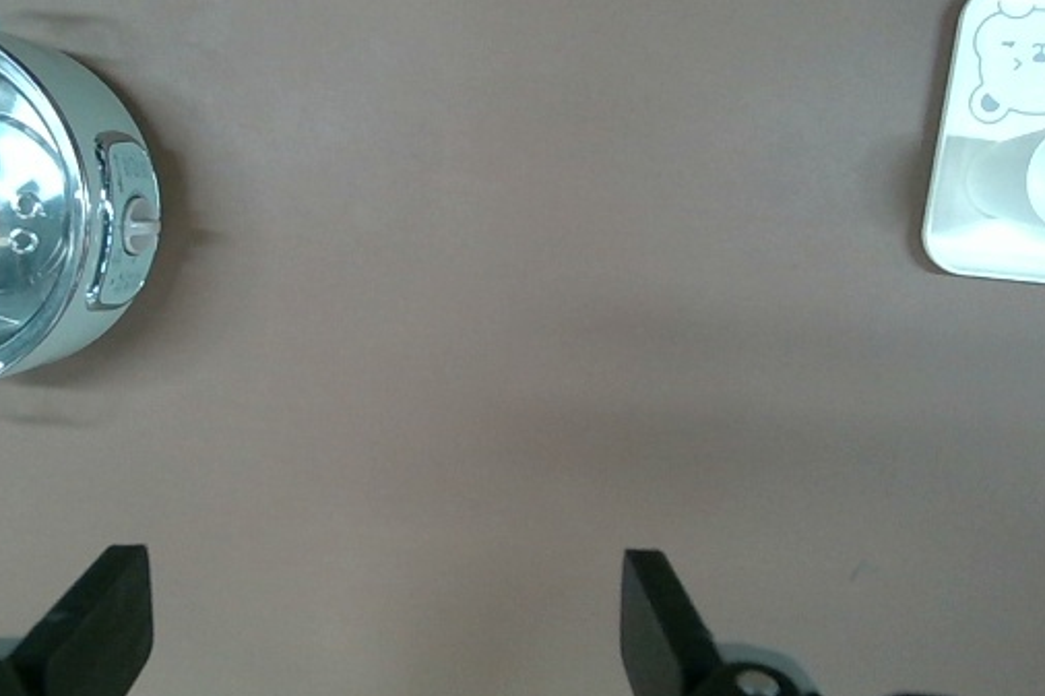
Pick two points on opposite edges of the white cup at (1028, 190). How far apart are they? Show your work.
True span ≈ 6.4 cm
Edge pixels: (1028, 135), (1028, 224)
Span in the image = 224 − 135 = 89 px
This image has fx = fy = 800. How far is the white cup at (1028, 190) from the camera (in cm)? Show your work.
Depth = focal length × true span / span in the image = 800 × 6.4 / 89 = 57.5 cm
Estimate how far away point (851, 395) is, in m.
0.64
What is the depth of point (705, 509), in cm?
64.8
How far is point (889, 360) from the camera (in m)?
0.63
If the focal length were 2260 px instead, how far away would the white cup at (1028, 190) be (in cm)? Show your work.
Depth = focal length × true span / span in the image = 2260 × 6.4 / 89 = 162.5 cm
